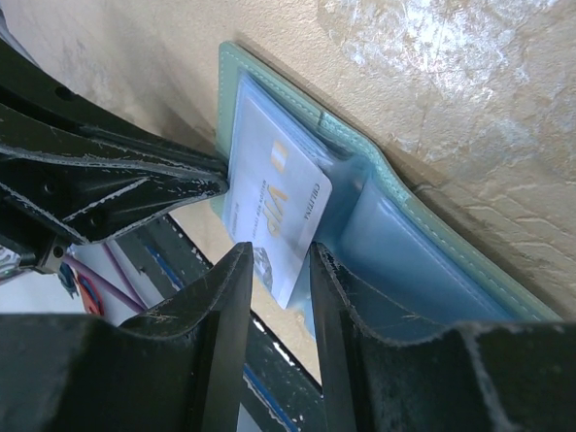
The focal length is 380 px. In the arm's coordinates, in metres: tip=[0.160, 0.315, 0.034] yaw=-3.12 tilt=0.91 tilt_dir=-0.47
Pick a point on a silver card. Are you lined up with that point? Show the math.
Silver card: at (280, 194)
Spot straight below the gripper: (291, 244)
Offset right in the image ~ -0.007 m
Offset up in the image ~ 0.020 m
Image right, in the arm's axes = (cos(yaw), sin(yaw)) = (cos(-3.12), sin(-3.12)) = (-1.000, -0.022)
Image up, in the arm's axes = (-sin(yaw), cos(yaw)) = (0.022, -1.000)
Move = offset right * image right + offset up * image up = -0.007 * (-1.000, -0.022) + 0.020 * (0.022, -1.000) = (0.007, -0.020) m
Target = tip + move = (0.160, 0.315) + (0.007, -0.020) = (0.167, 0.295) m
Distance to move = sqrt(0.007**2 + (-0.020)**2) = 0.021 m
Lined up (within 0.02 m)? 0.021 >= 0.02, so no
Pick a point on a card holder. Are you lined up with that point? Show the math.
Card holder: at (401, 248)
Spot straight below the gripper: (291, 244)
Offset right in the image ~ 0.046 m
Offset up in the image ~ 0.021 m
Image right, in the arm's axes = (cos(yaw), sin(yaw)) = (cos(-3.12), sin(-3.12)) = (-1.000, -0.022)
Image up, in the arm's axes = (-sin(yaw), cos(yaw)) = (0.022, -1.000)
Move = offset right * image right + offset up * image up = 0.046 * (-1.000, -0.022) + 0.021 * (0.022, -1.000) = (-0.046, -0.022) m
Target = tip + move = (0.160, 0.315) + (-0.046, -0.022) = (0.114, 0.293) m
Distance to move = sqrt((-0.046)**2 + (-0.022)**2) = 0.051 m
Lined up (within 0.02 m)? 0.051 >= 0.02, so no
